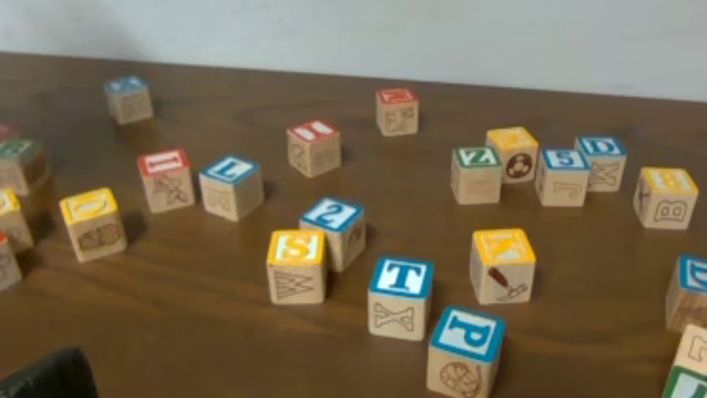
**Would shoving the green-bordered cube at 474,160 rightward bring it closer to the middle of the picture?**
no

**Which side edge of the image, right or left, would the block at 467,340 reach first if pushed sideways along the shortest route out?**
right

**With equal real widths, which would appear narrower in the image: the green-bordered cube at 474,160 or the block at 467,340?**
the green-bordered cube

